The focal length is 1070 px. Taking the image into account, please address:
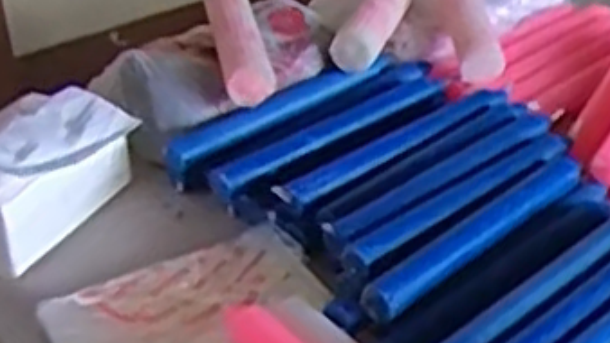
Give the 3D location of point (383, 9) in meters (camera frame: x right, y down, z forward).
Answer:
(0.061, -0.126, 0.841)

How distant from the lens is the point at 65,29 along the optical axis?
7.079 feet

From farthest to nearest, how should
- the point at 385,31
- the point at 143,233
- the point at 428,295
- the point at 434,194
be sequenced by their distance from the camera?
the point at 385,31, the point at 143,233, the point at 434,194, the point at 428,295

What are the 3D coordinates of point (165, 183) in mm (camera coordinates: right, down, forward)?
(-97, 8, 745)

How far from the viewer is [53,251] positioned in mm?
694

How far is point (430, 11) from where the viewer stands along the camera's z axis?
0.87 meters

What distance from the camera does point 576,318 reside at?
548 mm

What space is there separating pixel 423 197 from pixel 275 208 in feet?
0.31

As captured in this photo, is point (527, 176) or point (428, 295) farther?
point (527, 176)

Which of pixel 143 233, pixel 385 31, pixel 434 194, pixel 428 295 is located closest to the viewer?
pixel 428 295

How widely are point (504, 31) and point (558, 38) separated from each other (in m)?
0.04

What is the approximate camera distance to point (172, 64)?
0.77 m

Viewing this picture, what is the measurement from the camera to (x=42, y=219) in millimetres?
673

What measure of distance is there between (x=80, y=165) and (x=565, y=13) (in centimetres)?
47.4

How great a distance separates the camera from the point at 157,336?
2.002 ft

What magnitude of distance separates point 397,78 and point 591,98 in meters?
0.14

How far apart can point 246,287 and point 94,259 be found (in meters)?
0.13

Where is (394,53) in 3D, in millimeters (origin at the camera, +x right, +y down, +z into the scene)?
(69, -92, 835)

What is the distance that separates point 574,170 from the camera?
69.4 centimetres

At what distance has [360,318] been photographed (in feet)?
1.92

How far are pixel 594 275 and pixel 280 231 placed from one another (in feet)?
0.65

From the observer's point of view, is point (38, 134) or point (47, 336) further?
point (38, 134)

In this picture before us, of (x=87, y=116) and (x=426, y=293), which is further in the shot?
(x=87, y=116)
